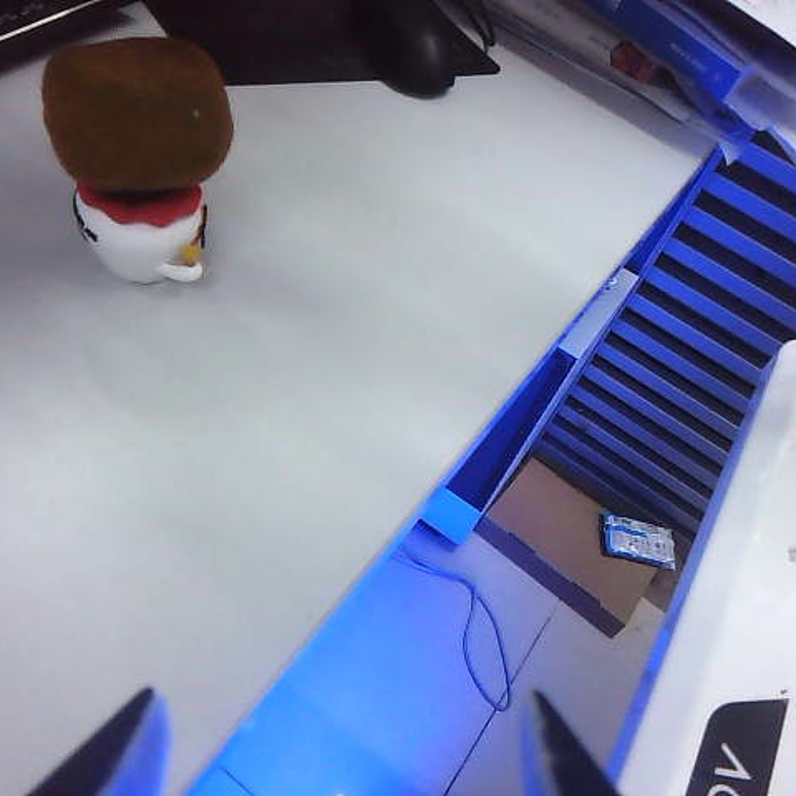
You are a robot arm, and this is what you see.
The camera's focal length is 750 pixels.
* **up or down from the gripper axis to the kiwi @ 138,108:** up
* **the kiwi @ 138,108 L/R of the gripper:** left
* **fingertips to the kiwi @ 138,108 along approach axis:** 23.1 centimeters
